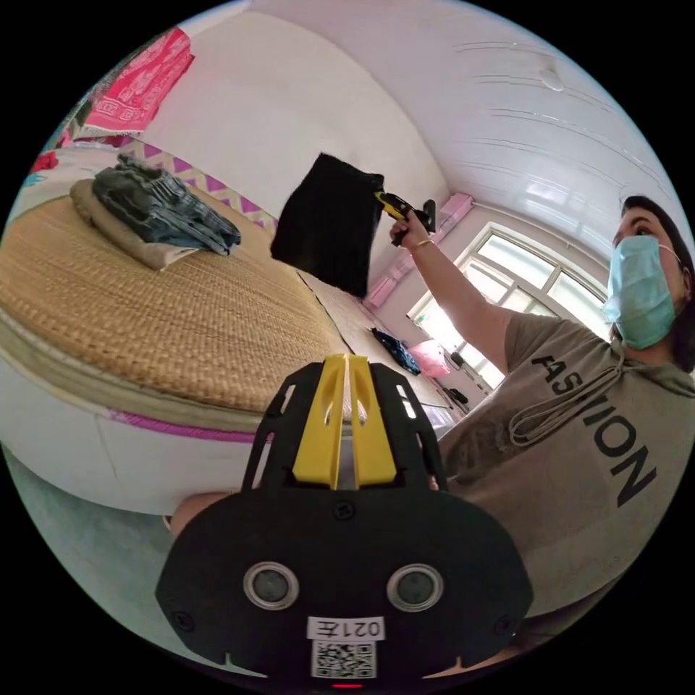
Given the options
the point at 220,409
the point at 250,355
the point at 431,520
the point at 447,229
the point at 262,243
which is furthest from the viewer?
the point at 447,229

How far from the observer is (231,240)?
48.9 centimetres

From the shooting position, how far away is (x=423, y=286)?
2.481 m

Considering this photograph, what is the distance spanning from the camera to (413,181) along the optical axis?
6.722ft

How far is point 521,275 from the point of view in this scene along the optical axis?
183.5 centimetres

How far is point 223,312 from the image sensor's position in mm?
311

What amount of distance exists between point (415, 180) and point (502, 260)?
1550 millimetres

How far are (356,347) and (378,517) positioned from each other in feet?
2.460

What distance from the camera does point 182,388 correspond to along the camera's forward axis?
0.154 metres

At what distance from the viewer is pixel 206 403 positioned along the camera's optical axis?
0.172m

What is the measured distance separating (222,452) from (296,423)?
0.615 feet

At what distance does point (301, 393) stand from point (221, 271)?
19.26 inches

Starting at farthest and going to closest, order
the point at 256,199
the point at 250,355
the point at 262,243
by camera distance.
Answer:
the point at 256,199
the point at 262,243
the point at 250,355

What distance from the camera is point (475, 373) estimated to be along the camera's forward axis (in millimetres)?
1931

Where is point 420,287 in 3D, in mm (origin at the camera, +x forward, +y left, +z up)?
(2485, -918, 864)

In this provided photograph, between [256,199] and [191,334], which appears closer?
[191,334]

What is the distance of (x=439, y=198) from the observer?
234.4 centimetres

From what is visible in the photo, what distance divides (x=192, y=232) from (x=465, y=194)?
11.138 ft

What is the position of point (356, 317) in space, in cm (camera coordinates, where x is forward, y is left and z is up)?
(136.6, -4.2, 24.4)

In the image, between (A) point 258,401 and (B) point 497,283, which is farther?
(B) point 497,283

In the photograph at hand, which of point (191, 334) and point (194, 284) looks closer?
point (191, 334)

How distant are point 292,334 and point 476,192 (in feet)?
10.621

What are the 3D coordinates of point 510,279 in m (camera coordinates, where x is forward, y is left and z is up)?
(1.893, -1.913, 0.879)
